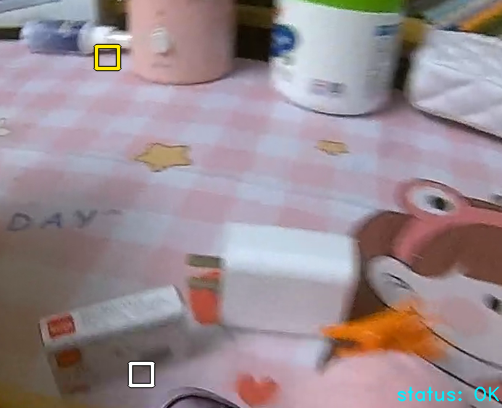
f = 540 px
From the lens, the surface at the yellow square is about 19 in away.
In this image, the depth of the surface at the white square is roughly 8 in.
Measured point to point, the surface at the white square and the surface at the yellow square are 14 in apart.
